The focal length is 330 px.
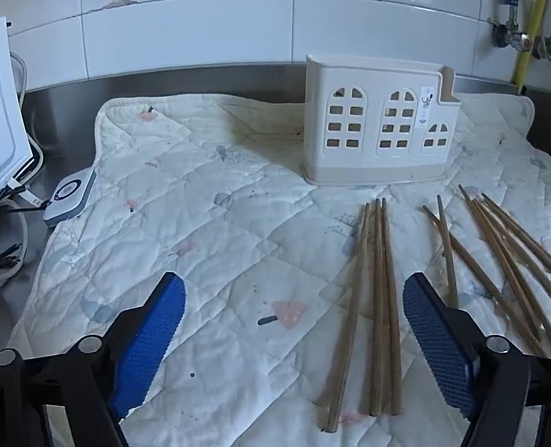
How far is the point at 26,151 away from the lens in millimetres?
395

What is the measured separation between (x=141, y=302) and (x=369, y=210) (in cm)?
23.5

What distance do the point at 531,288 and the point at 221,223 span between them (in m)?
0.308

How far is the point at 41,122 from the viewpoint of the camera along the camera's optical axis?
1.461ft

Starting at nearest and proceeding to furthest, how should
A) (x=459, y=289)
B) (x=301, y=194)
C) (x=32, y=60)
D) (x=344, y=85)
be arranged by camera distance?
(x=459, y=289) → (x=344, y=85) → (x=301, y=194) → (x=32, y=60)

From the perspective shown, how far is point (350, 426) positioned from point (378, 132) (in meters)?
0.293

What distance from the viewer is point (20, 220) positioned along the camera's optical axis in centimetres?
29.0

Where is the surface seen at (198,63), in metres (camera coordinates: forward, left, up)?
(0.440, 0.119, 0.235)

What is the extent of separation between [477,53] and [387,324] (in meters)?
0.514

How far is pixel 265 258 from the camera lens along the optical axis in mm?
283

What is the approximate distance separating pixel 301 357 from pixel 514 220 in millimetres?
299

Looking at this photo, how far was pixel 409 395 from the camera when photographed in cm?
17.9

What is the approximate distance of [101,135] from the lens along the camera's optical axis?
0.443m

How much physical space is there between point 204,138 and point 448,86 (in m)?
0.348

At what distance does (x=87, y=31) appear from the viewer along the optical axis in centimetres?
38.2

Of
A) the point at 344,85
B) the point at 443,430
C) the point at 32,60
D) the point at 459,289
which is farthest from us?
the point at 32,60

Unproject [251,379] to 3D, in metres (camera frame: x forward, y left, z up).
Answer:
(0.194, 0.016, -0.100)

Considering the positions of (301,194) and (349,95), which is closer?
(349,95)

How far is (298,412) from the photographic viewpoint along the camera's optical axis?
175 millimetres

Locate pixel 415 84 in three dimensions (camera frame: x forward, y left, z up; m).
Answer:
(0.308, -0.150, 0.148)

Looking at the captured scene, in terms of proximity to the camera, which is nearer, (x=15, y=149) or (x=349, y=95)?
(x=349, y=95)

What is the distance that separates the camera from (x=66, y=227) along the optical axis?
0.299 meters
